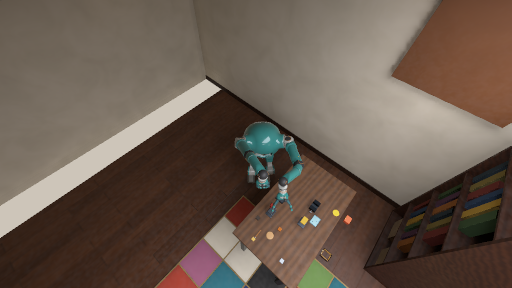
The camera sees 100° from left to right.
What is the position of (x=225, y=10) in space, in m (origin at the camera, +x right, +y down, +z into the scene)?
(-0.372, -1.629, 2.624)

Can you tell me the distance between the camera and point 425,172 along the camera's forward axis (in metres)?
2.164

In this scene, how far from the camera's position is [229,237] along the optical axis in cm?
243.1

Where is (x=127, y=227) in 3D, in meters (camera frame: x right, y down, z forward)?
(-1.476, 0.959, 2.469)

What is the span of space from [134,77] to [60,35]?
86.9cm

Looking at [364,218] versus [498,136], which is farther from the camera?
[364,218]

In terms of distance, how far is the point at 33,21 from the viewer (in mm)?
1897

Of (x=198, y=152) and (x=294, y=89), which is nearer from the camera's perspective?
(x=294, y=89)

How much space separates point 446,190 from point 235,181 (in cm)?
222.4

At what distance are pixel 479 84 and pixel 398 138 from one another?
0.784m

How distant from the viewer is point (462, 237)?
1492mm

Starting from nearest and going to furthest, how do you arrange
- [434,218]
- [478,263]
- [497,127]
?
[478,263] → [497,127] → [434,218]

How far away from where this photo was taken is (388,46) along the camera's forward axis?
5.583 ft

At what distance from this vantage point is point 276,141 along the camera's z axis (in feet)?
6.725

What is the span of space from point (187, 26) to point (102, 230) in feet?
9.314

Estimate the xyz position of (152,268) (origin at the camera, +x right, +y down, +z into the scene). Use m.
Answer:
(-1.085, 1.305, 2.253)

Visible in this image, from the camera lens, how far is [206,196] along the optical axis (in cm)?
271.7

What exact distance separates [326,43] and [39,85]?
2.887 metres

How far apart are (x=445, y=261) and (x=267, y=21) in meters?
2.546

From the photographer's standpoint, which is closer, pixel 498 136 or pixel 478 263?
pixel 478 263

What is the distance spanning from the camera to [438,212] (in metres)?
1.873

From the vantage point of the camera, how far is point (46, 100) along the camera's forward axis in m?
2.298

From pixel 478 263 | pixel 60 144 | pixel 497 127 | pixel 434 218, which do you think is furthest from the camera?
pixel 60 144
